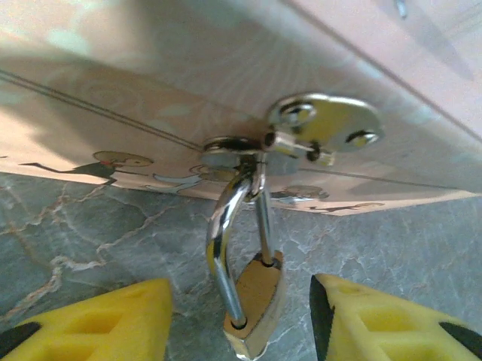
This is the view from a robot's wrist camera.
Tell me the distance from the viewpoint to the padlock located at (254,301).
1. 9 centimetres
2. 19 centimetres
3. 6 centimetres
4. 13 centimetres
1

